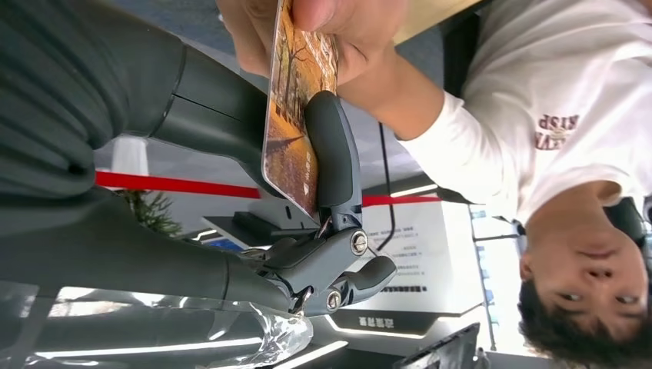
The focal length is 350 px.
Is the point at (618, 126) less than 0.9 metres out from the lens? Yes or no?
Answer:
Yes.
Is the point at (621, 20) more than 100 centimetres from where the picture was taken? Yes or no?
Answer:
No.
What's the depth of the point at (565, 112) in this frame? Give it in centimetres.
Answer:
61.8 centimetres.
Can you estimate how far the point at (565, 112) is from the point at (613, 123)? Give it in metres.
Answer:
0.085 metres.
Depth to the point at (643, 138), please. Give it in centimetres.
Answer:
61.7 centimetres.
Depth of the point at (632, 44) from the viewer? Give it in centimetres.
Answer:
60.8 centimetres.
